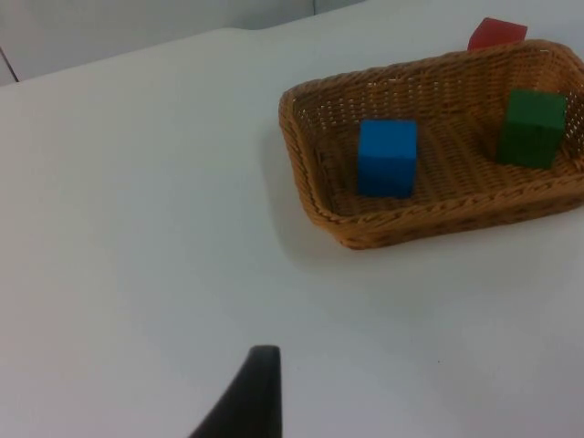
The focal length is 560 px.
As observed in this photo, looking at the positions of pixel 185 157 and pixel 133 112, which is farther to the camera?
pixel 133 112

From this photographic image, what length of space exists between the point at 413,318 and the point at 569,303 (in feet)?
0.404

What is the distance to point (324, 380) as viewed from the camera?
41.8 centimetres

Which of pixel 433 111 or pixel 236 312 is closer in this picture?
pixel 236 312

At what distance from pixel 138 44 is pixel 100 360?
1.449ft

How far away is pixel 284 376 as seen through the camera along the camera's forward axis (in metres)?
0.422

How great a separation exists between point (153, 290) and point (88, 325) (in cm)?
5.8

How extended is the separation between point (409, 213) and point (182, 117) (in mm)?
312

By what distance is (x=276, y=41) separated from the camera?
71.7 centimetres

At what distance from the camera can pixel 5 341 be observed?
45.7 cm

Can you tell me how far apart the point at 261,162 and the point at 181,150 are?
0.090m

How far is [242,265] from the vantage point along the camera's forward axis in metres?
0.492

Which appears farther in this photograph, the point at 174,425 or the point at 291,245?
the point at 291,245

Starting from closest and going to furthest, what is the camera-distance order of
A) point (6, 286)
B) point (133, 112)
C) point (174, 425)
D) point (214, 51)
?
point (174, 425)
point (6, 286)
point (133, 112)
point (214, 51)

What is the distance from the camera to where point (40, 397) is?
16.69 inches

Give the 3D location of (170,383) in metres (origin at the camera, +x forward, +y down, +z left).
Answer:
(0.424, 0.116, 0.095)

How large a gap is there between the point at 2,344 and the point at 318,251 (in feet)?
0.888

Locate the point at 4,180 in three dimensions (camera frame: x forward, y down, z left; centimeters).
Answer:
(58.2, -5.1, 30.0)

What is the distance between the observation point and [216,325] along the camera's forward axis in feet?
1.491

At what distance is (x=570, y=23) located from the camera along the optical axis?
0.699m

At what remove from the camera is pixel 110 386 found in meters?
0.426

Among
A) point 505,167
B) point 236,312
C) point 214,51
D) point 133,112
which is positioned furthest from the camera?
point 214,51

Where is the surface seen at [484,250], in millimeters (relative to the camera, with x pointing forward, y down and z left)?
(485, 18, -163)
